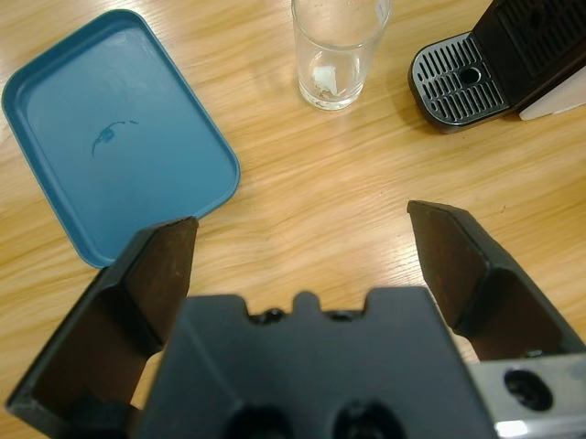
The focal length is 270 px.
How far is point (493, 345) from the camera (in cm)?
7.7
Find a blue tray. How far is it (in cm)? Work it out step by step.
Location: (126, 155)
Edge pixels: (42, 187), (191, 90)
Apparent span = sqrt((191 - 42)^2 + (187 - 90)^2) = 178 px
True span: about 17.1 cm
Depth = focal length * true span / apparent span = 270 * 17.1 / 178 = 25.9 cm
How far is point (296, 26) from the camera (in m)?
0.196
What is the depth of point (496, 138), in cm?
26.8
